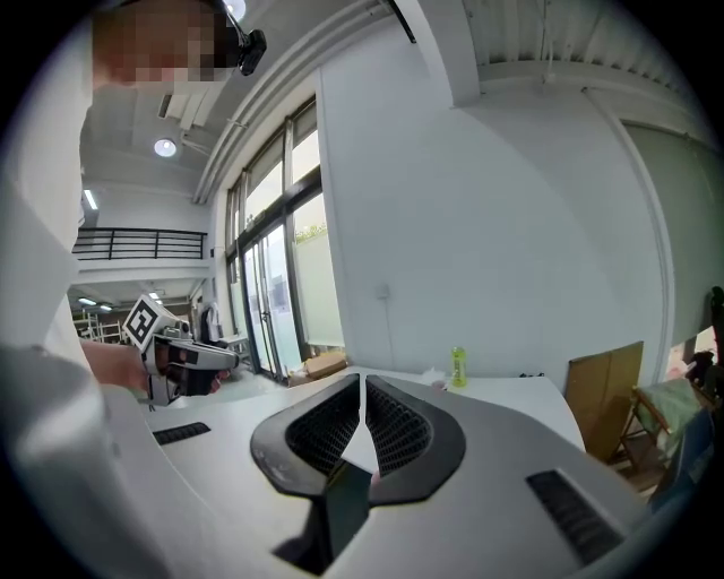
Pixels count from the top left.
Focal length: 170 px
more remote of pixel [210, 333] and the bottle @ [457, 366]: Pixel [210, 333]
3D distance between pixel [419, 363] and pixel [279, 239]: 210.9 centimeters
pixel [419, 363] depth (from camera): 96.5 centimeters
pixel [227, 304] distance to camera: 298.0 centimeters
camera proximity pixel [373, 195] vs pixel [344, 336]: Pixel [373, 195]
depth at pixel [372, 239]: 108.6 centimeters
pixel [279, 239] camera depth: 205.9 centimeters
straight-line distance the bottle @ [457, 366] to pixel [210, 333]: 379.9 centimeters
